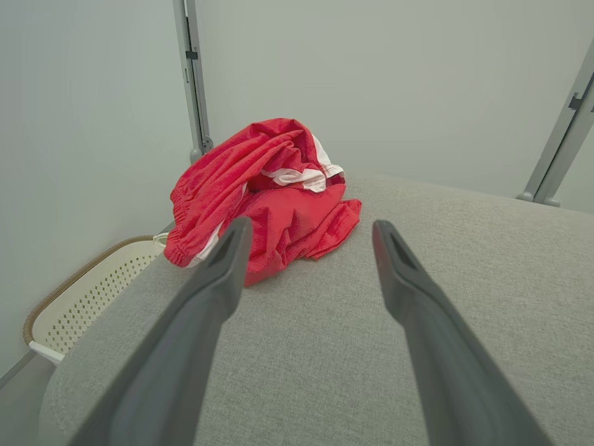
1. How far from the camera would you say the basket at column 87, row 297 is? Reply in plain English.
The depth at the basket at column 87, row 297 is 24 in.
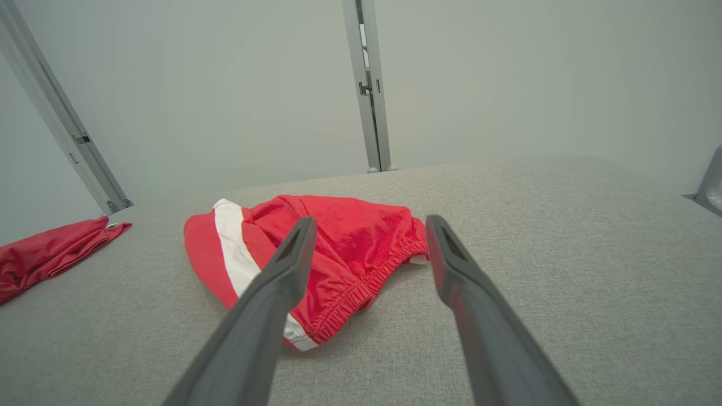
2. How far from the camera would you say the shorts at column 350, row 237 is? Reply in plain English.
The depth at the shorts at column 350, row 237 is 12 in.
